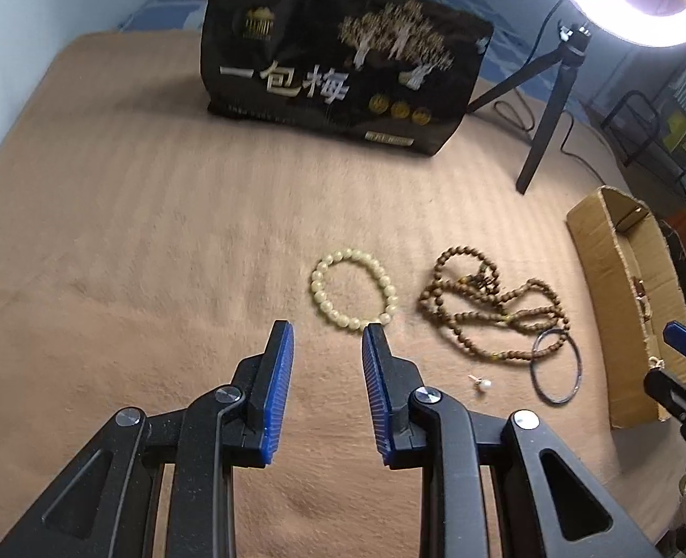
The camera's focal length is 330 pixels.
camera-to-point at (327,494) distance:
169 mm
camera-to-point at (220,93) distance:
245 mm
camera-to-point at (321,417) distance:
188 mm
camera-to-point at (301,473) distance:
171 mm
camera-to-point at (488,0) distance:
1005 mm
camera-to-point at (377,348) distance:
105 mm
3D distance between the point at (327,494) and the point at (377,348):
127 mm
